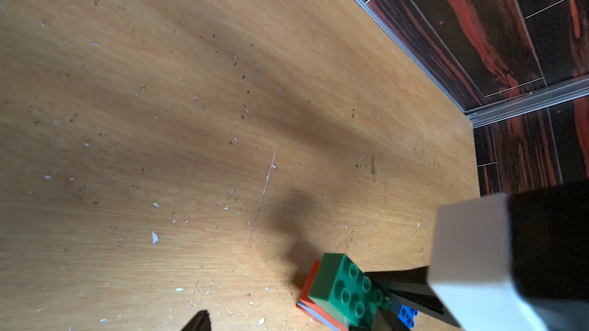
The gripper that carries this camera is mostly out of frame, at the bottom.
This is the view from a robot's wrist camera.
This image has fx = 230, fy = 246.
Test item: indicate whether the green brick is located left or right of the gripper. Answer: Right
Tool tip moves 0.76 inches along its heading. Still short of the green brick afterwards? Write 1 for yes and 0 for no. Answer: 1
